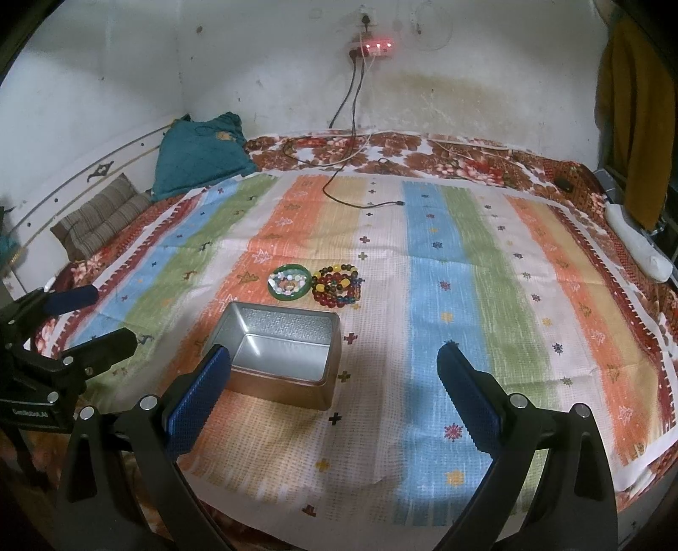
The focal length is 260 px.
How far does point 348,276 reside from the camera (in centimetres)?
42.4

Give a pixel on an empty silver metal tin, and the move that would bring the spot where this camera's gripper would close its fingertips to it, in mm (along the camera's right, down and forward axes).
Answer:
(282,354), offset (-73, 62, 189)

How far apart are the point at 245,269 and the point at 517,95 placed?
46.51 inches

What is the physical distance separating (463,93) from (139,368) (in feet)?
4.154

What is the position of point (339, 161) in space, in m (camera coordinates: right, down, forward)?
(0.004, -0.401, 0.843)

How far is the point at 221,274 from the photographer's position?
0.442 m

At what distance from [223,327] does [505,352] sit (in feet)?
1.223

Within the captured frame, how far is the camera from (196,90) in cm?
92.1

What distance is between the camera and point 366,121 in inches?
37.31

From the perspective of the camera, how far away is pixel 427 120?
883 millimetres

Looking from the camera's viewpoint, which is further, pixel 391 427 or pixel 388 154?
pixel 388 154

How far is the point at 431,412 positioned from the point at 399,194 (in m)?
0.549

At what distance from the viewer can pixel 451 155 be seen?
2.718 ft

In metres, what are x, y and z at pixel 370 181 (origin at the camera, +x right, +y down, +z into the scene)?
(0.095, -0.280, 0.722)

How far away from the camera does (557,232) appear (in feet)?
1.716

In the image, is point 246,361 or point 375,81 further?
point 375,81

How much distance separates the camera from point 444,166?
803mm
